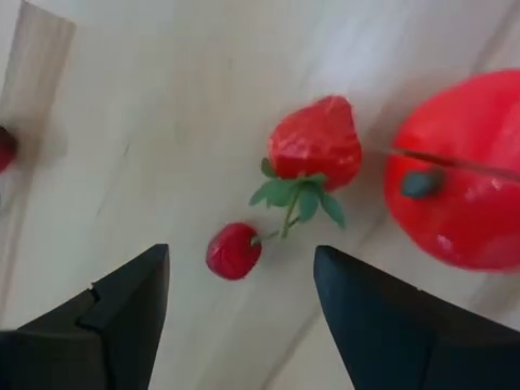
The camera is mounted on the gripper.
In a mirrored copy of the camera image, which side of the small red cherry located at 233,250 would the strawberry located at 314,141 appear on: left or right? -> Left
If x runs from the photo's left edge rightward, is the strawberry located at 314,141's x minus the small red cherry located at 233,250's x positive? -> Yes
